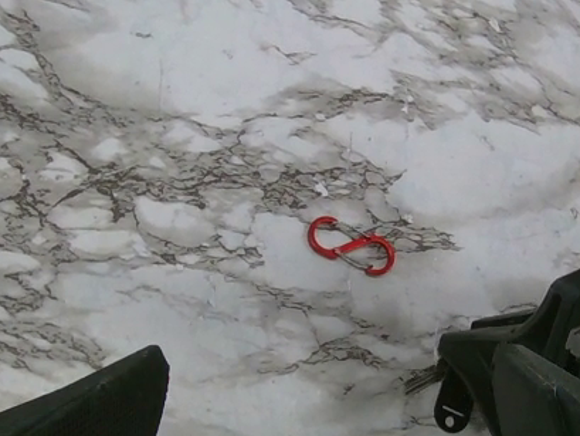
The lateral offset of the marble at 132,117 from the gripper fingertips is 10.7 cm to the left.
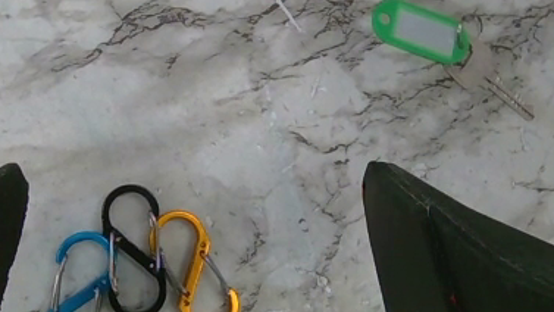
The lateral offset of the green tag at 409,27 from the gripper fingertips is 9.5 cm to the right.
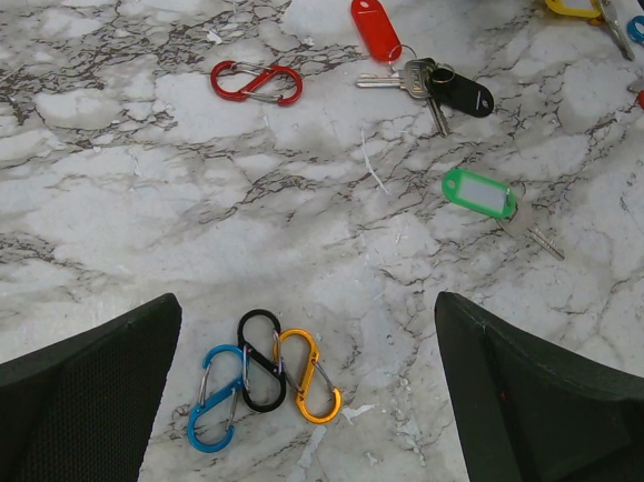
The lateral offset of the red clip at 264,73 from the gripper fingertips is 2.8 cm to the left.
